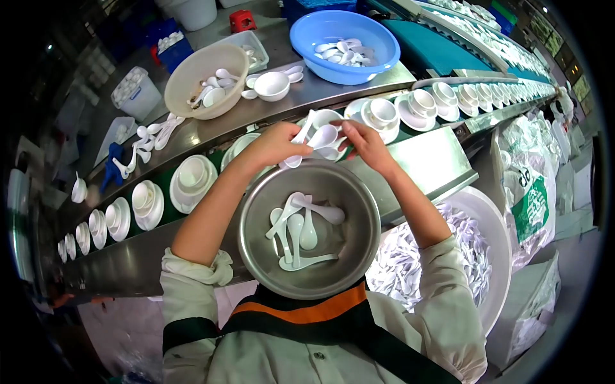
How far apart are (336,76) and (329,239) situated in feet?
1.509

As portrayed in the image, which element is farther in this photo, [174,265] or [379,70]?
[379,70]

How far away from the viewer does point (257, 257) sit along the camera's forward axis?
1.240 feet

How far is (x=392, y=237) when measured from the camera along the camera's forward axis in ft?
2.396

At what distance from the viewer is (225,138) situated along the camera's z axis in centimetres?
53.6

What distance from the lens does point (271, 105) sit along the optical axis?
0.559 meters

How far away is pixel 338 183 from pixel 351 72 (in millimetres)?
303

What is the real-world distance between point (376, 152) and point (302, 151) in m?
0.126

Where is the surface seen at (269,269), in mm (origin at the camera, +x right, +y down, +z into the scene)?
(-76, 183, 377)

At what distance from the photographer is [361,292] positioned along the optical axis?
0.247 metres

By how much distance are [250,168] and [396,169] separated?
0.238 metres

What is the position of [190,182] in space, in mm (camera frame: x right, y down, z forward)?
(-312, 1, 472)

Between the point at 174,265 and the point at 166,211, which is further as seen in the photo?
the point at 166,211

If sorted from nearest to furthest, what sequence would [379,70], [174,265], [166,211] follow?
[174,265] → [379,70] → [166,211]

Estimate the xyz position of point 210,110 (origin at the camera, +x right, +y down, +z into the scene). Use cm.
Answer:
(-25.0, -18.7, 45.2)

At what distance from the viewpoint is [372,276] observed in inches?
29.05

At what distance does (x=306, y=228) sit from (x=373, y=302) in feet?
0.727

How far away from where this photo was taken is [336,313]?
0.737ft

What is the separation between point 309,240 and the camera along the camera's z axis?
1.308 ft

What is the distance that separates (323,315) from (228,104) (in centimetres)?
51.9

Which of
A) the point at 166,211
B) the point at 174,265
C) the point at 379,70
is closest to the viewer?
the point at 174,265

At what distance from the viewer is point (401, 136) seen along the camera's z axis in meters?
0.518
